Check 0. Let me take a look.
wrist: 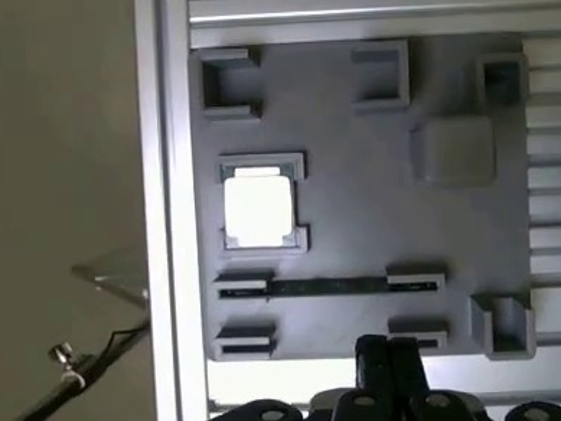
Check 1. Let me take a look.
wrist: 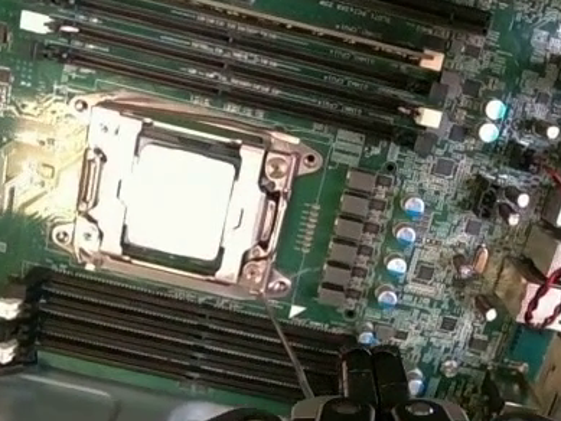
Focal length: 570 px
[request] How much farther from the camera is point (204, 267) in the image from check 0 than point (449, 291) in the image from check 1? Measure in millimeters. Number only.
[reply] 133
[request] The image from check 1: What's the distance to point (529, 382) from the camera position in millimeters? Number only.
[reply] 243
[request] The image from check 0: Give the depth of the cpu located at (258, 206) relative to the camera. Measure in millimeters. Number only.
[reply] 355
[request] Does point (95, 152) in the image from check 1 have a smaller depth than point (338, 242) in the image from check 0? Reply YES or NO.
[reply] YES
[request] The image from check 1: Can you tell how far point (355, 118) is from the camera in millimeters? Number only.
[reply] 225
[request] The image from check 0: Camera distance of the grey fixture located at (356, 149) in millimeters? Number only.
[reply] 359
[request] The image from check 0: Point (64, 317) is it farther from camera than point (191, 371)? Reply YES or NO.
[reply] YES
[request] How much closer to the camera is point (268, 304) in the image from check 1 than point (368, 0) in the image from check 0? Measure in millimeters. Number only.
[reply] 110
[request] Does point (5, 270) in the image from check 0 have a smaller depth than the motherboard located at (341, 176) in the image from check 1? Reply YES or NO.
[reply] NO
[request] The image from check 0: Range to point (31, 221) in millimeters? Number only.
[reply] 1232
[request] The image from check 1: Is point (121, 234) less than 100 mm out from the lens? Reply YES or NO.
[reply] NO
